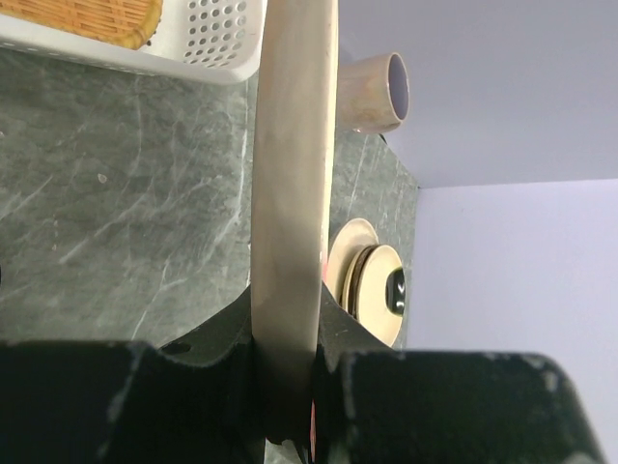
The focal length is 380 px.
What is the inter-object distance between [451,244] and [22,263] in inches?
34.60

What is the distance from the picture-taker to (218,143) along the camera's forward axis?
1.231 feet

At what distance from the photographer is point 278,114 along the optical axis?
7.9cm

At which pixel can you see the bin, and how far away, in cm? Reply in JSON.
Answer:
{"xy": [224, 39], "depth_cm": 30.8}

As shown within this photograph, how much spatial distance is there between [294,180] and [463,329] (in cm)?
90.7

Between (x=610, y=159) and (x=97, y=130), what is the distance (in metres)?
0.853

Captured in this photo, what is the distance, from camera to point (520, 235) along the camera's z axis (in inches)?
33.69

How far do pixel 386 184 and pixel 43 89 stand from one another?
62.8cm

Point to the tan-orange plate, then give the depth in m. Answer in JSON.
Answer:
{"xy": [87, 15], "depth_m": 0.233}

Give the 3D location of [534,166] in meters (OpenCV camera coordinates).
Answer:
(0.482, -0.144, 0.795)

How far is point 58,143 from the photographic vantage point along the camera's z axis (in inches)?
9.86

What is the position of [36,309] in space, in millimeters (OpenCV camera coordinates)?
(-174, 48, 239)

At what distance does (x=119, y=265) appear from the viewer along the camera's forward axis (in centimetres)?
28.7

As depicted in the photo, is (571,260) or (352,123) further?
(571,260)

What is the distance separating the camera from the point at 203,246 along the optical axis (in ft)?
1.176

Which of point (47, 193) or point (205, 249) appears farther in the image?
point (205, 249)

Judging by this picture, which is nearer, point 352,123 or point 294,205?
point 294,205

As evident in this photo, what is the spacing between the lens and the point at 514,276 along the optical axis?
2.770 ft

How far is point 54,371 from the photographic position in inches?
1.27
